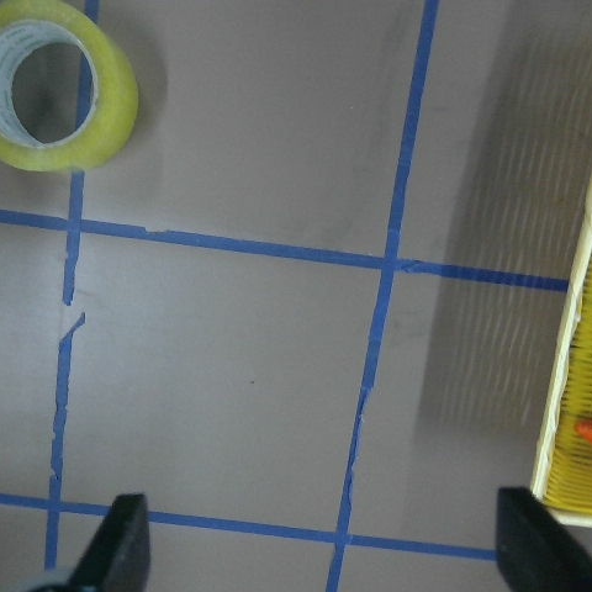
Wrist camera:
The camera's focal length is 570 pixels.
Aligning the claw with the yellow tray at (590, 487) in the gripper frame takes 22cm to the right and 11cm down.
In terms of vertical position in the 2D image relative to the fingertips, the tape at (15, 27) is further up.
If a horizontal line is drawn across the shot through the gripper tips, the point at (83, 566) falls below it.
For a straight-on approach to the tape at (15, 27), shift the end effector 18cm to the left and 21cm up.
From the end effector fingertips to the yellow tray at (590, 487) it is 36cm.
